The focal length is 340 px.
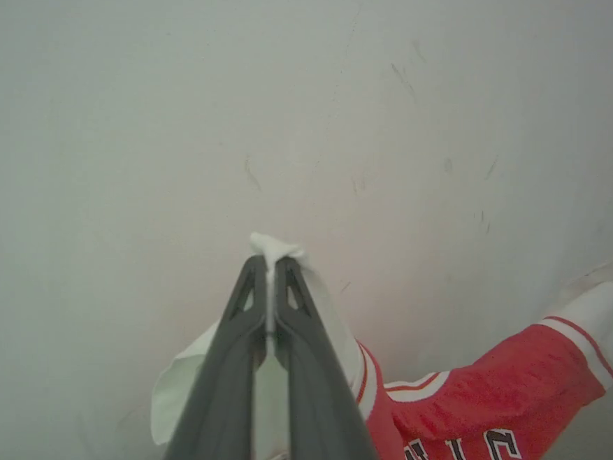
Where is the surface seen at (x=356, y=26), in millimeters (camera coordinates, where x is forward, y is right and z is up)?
(247, 36, 148)

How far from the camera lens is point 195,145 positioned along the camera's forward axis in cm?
23.3

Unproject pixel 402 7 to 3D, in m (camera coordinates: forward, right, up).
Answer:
(0.256, 0.073, 0.168)

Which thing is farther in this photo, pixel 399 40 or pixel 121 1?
pixel 399 40

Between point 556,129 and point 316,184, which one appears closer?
point 316,184

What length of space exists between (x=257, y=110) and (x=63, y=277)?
182 mm

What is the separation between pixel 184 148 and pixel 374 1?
0.174 m

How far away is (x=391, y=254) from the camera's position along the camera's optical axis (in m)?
0.344

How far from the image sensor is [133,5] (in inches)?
7.47

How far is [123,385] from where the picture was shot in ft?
0.936

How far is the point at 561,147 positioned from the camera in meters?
0.382

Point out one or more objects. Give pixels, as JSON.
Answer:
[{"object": "garment", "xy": [500, 385]}]

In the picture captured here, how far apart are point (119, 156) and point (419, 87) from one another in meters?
0.236

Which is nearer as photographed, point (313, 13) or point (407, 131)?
point (313, 13)

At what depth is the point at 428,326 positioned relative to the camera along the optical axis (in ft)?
1.344

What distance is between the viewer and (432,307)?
399 millimetres

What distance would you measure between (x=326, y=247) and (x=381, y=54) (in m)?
0.163

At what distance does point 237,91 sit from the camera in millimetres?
231
